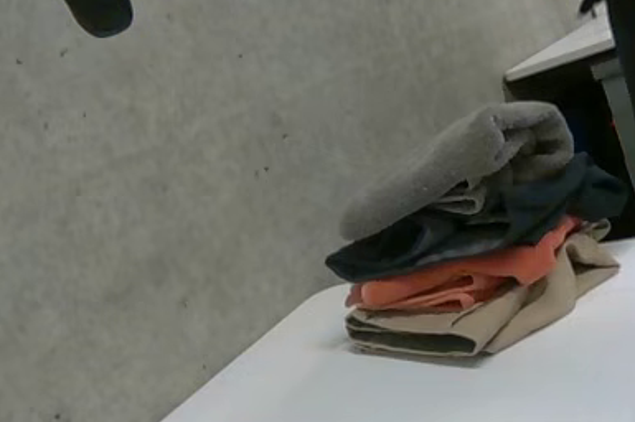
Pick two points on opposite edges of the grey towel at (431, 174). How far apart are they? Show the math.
Real size ≈ 23.5 cm
Edges: (347, 208), (565, 122)
Apparent size = √((565 - 347)² + (208 - 122)²) = 234 px
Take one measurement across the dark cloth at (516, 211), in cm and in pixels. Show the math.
Real size ≈ 31.2 cm
Edges: (337, 273), (615, 178)
Apparent size = √((615 - 337)² + (273 - 178)²) = 294 px
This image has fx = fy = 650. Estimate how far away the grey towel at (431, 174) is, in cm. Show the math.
Distance = focal length · real size / apparent size = 650 · 23.5 / 234 = 65.3 cm
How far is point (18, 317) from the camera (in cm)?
66.3
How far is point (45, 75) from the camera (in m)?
0.742
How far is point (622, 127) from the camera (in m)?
1.617
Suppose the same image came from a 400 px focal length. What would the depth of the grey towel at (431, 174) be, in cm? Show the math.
Distance = focal length · real size / apparent size = 400 · 23.5 / 234 = 40.2 cm
